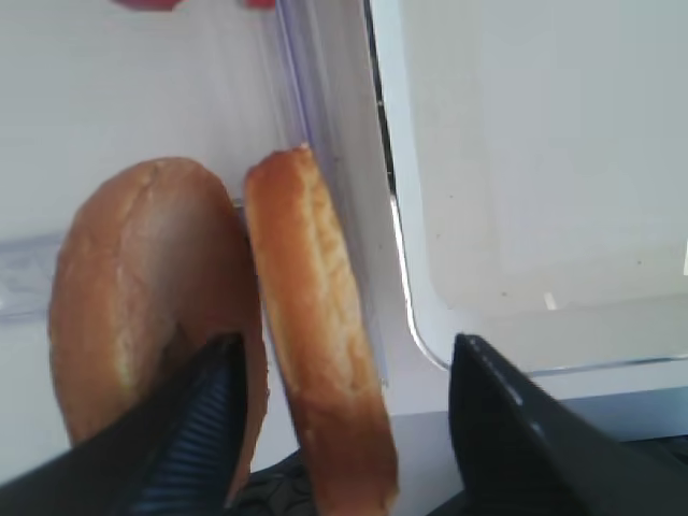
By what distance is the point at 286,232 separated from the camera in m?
0.101

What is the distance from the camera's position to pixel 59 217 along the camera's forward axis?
0.195 metres

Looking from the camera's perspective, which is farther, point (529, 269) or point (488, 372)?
point (529, 269)

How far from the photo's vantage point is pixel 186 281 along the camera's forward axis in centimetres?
12.9

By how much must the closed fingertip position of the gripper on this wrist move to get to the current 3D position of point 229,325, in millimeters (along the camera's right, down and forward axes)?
(-34, -2, 31)

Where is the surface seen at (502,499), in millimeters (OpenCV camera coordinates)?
(26, 44, 88)

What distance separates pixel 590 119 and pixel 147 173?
0.136m

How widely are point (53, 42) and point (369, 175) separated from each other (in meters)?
0.111

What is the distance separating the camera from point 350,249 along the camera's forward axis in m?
0.193

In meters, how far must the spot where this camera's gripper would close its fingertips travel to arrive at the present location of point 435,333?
0.093

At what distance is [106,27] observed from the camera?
16.9 cm

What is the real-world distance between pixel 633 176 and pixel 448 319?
81 millimetres

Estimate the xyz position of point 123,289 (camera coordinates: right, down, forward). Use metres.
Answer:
(-0.044, 0.011, 0.106)

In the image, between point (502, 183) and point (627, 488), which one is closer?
point (627, 488)

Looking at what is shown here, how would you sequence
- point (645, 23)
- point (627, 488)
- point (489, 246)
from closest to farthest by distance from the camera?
point (627, 488), point (645, 23), point (489, 246)

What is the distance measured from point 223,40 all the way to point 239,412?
11.5 cm

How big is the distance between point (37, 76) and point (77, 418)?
12.5cm

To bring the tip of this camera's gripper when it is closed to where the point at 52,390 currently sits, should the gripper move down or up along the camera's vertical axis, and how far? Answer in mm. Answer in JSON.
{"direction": "down", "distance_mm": 39}

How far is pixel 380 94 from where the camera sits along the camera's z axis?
0.170 m

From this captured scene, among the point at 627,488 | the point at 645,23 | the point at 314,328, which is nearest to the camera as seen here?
the point at 627,488

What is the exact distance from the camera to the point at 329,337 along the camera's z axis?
9.5 centimetres

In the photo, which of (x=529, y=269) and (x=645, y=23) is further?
(x=529, y=269)

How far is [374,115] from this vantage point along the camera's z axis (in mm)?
173

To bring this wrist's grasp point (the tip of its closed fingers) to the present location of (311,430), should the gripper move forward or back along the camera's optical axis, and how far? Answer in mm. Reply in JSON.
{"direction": "back", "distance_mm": 24}

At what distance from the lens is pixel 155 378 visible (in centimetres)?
10.9

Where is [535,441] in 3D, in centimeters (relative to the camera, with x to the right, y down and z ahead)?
(2.7, 2.9, 7.5)

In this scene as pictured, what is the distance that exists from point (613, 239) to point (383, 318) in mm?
88
